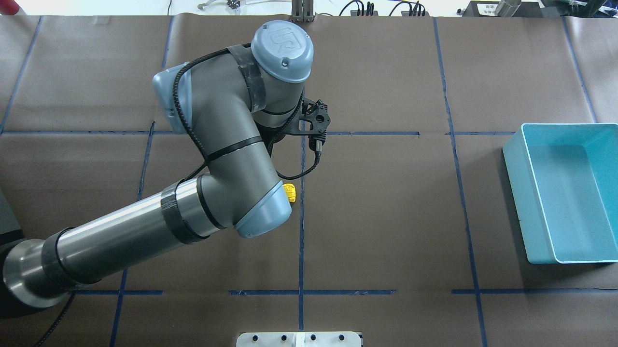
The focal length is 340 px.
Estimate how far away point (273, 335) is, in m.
0.709
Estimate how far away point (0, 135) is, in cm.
88.7
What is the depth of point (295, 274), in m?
0.765
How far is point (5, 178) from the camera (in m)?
0.841
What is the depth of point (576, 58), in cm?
99.0
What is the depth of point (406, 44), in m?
1.005
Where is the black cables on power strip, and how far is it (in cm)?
(419, 10), 113.0 cm
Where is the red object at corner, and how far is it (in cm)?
(7, 7), 114.1 cm
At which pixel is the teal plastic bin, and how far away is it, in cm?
(563, 177), 85.3 cm
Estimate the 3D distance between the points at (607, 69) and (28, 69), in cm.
166.2
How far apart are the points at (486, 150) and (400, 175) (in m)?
0.246
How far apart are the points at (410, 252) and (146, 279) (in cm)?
60.9
